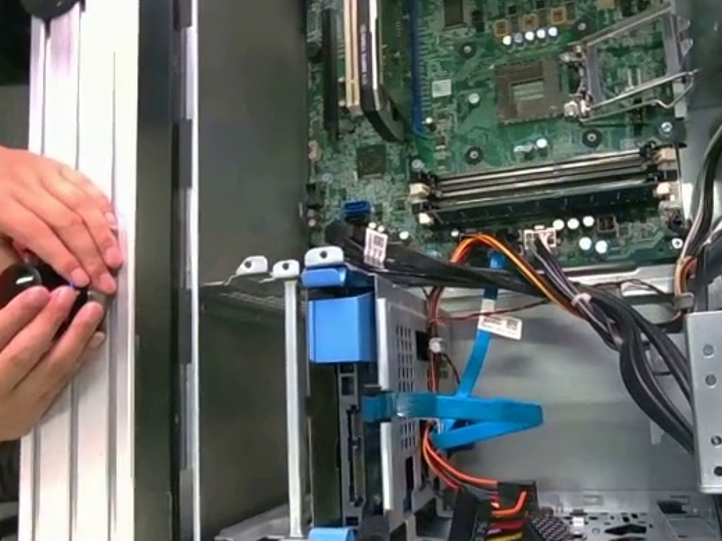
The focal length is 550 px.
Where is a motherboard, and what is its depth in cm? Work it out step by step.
Position in the image: (504, 113)
Edge pixels: (309, 125), (680, 128)
Size in the image = √((680 - 309)² + (128 - 125)²) = 371 px
Physical size ≈ 24.9 cm
Distance = focal length × physical size / size in the image = 550 × 24.9 / 371 = 36.9 cm
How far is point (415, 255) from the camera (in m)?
0.296
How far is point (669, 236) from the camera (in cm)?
32.8
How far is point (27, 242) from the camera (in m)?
0.420
